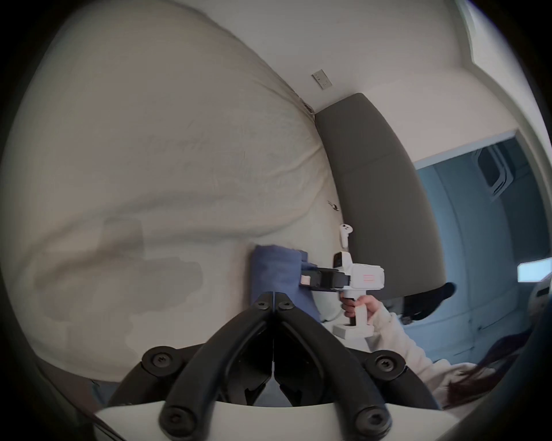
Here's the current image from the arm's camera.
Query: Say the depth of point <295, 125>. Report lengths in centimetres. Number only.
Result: 71.5
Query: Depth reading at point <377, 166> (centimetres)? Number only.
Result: 79.9
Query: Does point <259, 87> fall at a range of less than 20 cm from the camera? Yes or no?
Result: No
